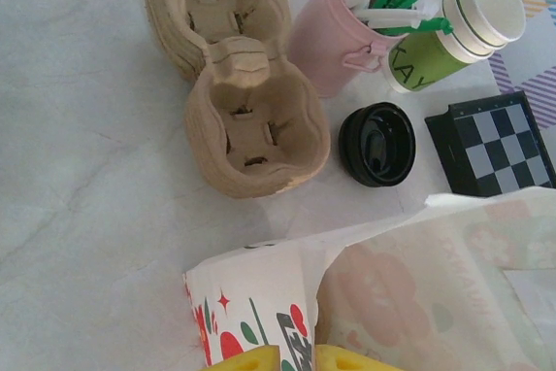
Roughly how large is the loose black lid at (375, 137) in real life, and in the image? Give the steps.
True size ≈ 8.6 cm
Opposite edges: (371, 104), (382, 186)
Size in the image = √((382 - 371)² + (186 - 104)²) = 83 px
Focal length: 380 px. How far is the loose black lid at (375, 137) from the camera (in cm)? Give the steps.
Depth = focal length · true size / size in the image = 380 · 8.6 / 83 = 39.4 cm
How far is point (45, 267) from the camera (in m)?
0.283
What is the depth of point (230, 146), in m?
0.323
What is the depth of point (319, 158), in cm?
31.8
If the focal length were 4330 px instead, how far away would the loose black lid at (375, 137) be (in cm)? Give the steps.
Depth = focal length · true size / size in the image = 4330 · 8.6 / 83 = 448.7 cm
